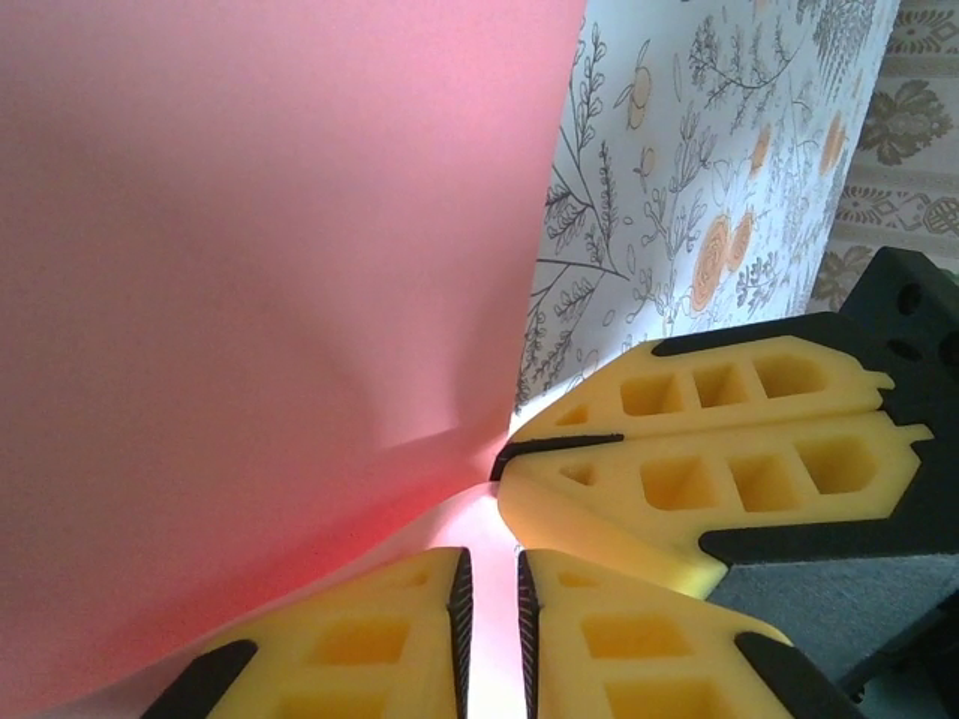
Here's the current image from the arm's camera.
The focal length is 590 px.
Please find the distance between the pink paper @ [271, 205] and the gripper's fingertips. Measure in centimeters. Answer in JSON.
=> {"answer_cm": 6.4}
